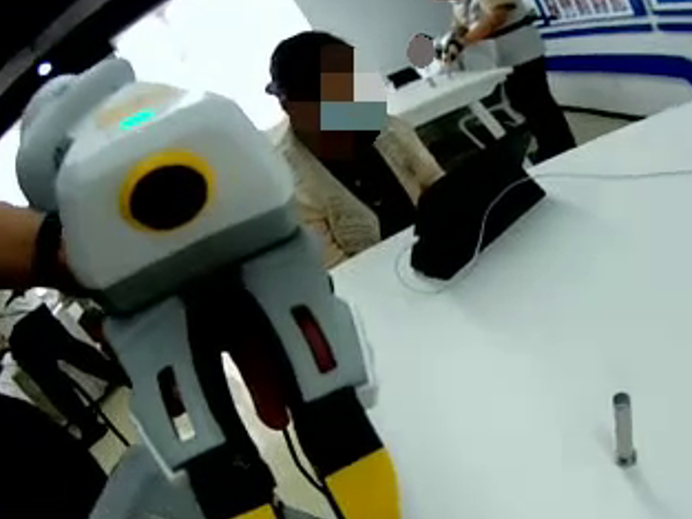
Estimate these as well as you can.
Depth reading at the spot at pixel (602, 82)? Give it in feet.

9.4 feet

I want to know how far the spot at pixel (228, 34) is from the spot at pixel (628, 135). Give it in feet.

13.4 feet

Judge whether the spot at pixel (598, 40) lies more than 5.6 feet away from the camera.

yes

